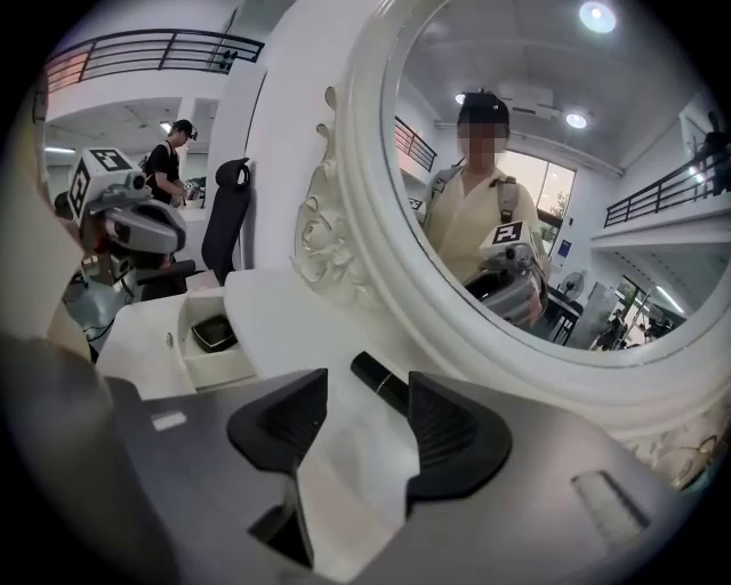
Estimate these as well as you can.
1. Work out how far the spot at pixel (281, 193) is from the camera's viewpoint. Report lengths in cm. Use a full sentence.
From where the picture was taken, the spot at pixel (281, 193) is about 43.5 cm away.
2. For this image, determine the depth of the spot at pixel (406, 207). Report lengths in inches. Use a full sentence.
In this image, the depth of the spot at pixel (406, 207) is roughly 6.4 in.
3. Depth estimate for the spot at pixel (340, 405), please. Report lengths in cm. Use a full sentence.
The estimated depth of the spot at pixel (340, 405) from the camera is 13.7 cm.
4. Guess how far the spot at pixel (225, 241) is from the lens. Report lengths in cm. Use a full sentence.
The estimated depth of the spot at pixel (225, 241) from the camera is 67.9 cm.
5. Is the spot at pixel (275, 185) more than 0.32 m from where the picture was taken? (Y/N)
Y
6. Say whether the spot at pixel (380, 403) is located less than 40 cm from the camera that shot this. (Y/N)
Y
